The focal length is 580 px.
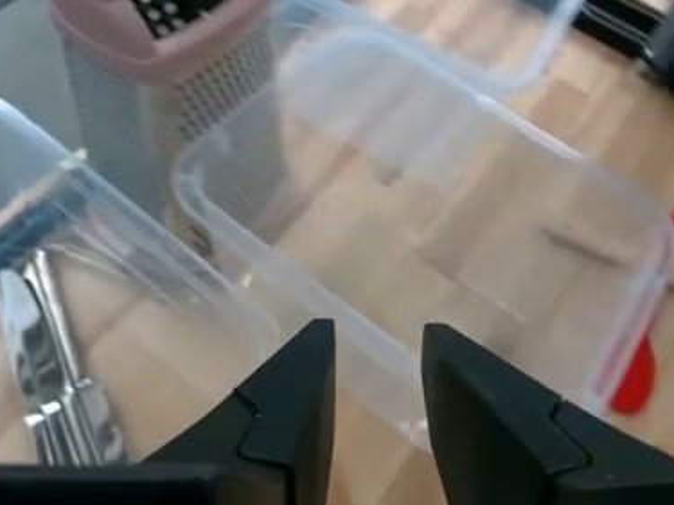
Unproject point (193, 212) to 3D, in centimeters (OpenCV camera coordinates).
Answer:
(-8.0, -2.2, 32.2)

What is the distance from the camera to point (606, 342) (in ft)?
1.029

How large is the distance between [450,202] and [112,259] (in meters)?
0.293

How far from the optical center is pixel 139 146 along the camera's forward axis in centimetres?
34.0

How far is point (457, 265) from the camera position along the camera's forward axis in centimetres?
49.7

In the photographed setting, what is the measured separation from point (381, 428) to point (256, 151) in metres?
0.216

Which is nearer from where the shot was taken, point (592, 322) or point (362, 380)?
point (362, 380)

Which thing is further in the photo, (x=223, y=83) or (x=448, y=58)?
(x=448, y=58)

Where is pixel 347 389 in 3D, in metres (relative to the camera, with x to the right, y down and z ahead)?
(0.008, 0.101, 0.432)

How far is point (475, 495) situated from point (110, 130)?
1.060ft

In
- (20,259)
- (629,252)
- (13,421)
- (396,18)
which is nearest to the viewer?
(13,421)

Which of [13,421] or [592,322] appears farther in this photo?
[592,322]

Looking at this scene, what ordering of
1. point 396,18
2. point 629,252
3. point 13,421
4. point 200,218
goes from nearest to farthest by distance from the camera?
point 200,218
point 13,421
point 629,252
point 396,18

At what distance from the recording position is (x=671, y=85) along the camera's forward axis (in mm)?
638

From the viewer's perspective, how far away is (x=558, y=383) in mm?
454

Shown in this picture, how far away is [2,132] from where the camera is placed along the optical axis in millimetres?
346

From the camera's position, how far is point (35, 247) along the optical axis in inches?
17.63

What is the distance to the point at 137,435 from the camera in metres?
0.396

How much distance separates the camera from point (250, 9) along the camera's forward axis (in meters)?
0.322

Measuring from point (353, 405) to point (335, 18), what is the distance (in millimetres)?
274

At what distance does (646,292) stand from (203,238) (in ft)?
0.903

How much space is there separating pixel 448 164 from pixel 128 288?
12.03 inches

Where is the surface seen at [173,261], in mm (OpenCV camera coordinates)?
(-88, 5, 312)
